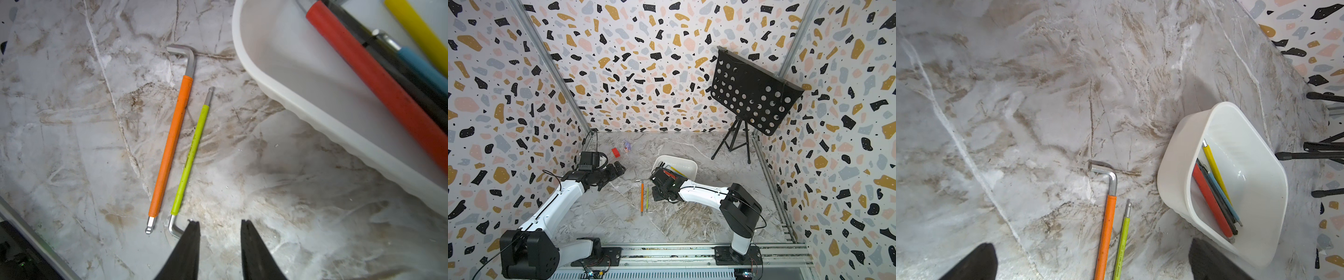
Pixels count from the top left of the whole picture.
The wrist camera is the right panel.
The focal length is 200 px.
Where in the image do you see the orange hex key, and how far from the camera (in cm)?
(1104, 246), 24.7 cm

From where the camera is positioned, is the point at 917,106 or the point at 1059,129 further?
the point at 1059,129

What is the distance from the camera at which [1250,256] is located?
363 mm

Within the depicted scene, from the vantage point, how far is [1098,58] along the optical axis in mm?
255

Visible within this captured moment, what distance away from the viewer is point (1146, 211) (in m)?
0.296

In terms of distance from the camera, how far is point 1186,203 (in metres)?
0.249

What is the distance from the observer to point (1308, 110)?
618 millimetres

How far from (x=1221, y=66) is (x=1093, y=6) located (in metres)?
0.265

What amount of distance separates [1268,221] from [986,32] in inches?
18.93

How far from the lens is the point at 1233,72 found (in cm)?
42.1

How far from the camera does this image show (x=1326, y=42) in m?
0.529

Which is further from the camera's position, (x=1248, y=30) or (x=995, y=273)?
(x=1248, y=30)

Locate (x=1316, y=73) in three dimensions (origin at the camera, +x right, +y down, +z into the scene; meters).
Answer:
(0.524, -0.172, 0.627)

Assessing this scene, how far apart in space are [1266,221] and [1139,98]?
297mm

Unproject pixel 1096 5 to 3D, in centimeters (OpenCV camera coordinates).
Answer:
(-3.2, -16.1, 25.4)

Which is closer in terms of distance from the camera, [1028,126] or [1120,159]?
[1028,126]

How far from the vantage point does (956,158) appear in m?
0.169

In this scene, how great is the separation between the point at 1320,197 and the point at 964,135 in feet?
2.663
